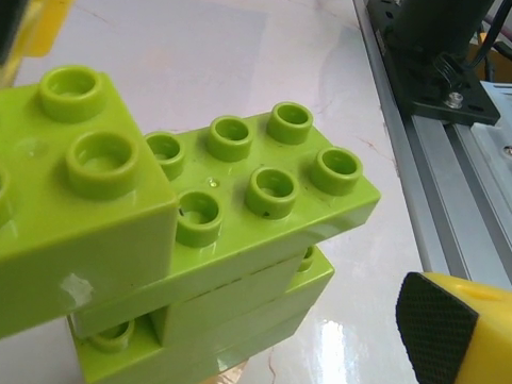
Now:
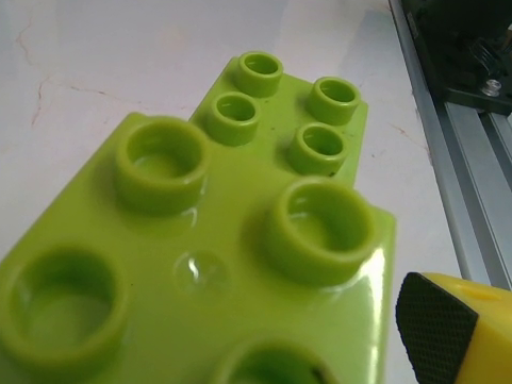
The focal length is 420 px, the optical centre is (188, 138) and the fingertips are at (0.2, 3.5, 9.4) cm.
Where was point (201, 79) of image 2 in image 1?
[175, 103]
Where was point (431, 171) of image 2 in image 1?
[398, 182]
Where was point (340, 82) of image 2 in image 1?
[294, 106]
